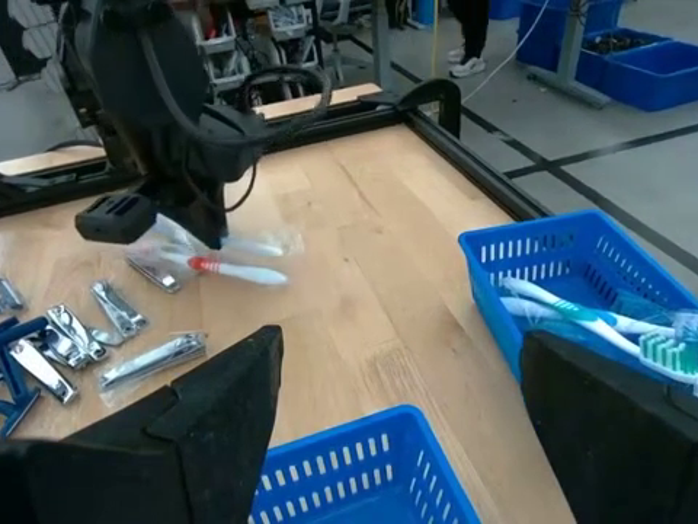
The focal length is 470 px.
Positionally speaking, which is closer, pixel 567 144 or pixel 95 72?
pixel 95 72

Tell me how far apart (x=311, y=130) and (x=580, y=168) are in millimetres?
1925

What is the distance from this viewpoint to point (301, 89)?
7.308 feet

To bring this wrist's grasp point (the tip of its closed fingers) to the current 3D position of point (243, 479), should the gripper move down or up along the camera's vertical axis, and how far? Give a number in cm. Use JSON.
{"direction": "down", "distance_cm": 1.8}

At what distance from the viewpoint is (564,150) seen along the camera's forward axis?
7.579 ft

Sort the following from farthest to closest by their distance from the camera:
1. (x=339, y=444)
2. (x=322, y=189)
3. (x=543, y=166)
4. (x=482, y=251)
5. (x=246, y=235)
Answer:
(x=543, y=166)
(x=322, y=189)
(x=246, y=235)
(x=482, y=251)
(x=339, y=444)

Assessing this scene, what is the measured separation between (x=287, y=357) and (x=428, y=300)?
120 mm

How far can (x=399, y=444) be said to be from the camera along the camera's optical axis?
24.4cm

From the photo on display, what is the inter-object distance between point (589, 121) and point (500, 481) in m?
2.735

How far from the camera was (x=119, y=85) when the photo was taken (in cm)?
26.1

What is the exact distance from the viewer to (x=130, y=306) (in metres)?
0.412

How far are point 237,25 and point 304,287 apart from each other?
202.9 centimetres

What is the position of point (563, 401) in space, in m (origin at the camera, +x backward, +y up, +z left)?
(-0.086, -0.025, -0.039)

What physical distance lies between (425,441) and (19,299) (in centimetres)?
39.2

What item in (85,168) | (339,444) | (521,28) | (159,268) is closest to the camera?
(339,444)

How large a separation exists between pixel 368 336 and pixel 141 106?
0.708ft

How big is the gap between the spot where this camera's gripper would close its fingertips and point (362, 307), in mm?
273

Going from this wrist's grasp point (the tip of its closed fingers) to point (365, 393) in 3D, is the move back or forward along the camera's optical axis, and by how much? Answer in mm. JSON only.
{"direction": "forward", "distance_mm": 207}

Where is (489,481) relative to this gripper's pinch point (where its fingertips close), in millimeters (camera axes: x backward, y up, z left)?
(-153, -104, -67)

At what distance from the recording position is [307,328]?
0.370m

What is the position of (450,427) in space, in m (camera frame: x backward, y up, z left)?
(-0.291, -0.102, -0.063)

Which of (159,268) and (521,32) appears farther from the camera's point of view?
(521,32)

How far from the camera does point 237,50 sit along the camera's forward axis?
2095 mm

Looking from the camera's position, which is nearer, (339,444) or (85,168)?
(339,444)

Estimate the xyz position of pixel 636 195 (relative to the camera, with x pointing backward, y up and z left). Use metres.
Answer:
(-1.946, 0.276, -1.198)

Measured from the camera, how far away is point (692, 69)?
2.448 metres

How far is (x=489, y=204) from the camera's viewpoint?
480 mm
